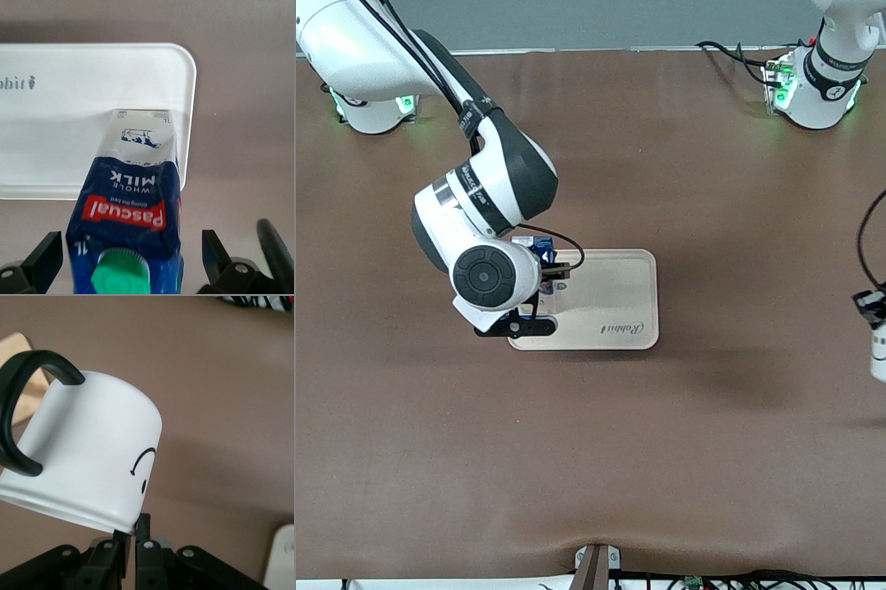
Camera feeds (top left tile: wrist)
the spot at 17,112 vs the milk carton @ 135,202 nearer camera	milk carton @ 135,202
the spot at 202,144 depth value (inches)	12.9
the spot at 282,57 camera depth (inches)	10.7
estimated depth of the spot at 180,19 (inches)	9.9
